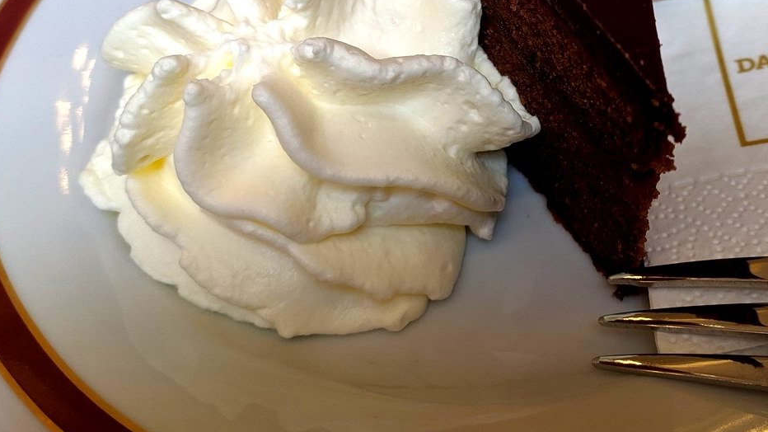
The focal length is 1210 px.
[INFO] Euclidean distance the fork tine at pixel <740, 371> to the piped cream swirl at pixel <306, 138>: 7.4cm
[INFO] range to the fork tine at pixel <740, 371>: 17.0cm
